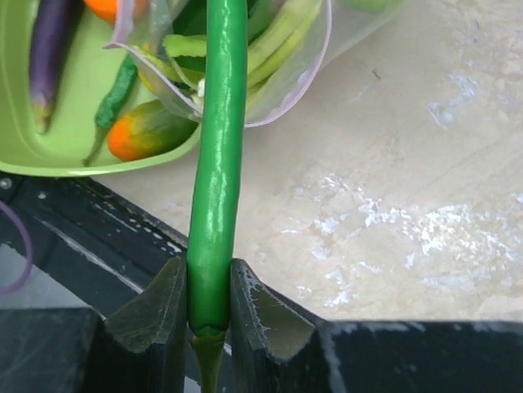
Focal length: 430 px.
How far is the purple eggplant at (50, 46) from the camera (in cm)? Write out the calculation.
Real size ≈ 4.4 cm
Endpoints: (31, 41), (68, 51)
Size in the image = √((68 - 31)² + (51 - 41)²) = 38 px
Depth = focal length · real size / size in the image = 430 · 4.4 / 38 = 49.8 cm
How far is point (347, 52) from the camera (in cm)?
47.5
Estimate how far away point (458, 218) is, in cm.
43.3
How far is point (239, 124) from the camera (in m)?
0.150
